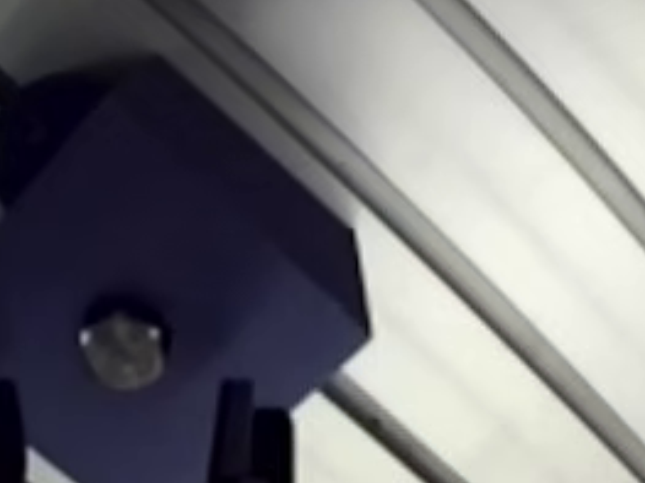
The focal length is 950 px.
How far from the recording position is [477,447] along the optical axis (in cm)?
28.6

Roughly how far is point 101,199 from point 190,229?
0.75 inches

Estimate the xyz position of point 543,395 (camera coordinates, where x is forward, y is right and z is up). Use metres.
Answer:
(0.281, 0.068, -0.047)

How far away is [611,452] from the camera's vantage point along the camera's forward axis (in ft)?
0.95

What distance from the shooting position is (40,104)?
0.24m

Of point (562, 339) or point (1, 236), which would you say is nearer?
point (1, 236)

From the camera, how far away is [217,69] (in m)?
0.25

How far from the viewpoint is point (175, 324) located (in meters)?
0.20

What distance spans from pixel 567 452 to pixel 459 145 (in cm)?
10.6

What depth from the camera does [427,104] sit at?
0.830ft

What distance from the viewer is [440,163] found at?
0.846 ft

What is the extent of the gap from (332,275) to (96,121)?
0.06 m

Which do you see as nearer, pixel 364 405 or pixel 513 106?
pixel 513 106

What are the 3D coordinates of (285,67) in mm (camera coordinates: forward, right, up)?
(249, -10, 47)

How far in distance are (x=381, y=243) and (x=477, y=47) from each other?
61 mm

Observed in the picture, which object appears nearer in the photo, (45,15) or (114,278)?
(114,278)

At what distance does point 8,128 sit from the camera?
0.24 m

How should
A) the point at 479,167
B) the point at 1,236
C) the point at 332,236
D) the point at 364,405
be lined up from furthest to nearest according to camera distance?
the point at 364,405
the point at 479,167
the point at 332,236
the point at 1,236

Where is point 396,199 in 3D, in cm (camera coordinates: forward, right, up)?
(26.7, 2.1, 1.2)

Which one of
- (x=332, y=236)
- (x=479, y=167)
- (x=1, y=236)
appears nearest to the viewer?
(x=1, y=236)

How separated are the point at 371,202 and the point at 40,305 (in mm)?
106

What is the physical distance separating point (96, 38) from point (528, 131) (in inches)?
4.73

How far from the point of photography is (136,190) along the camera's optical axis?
0.19 m
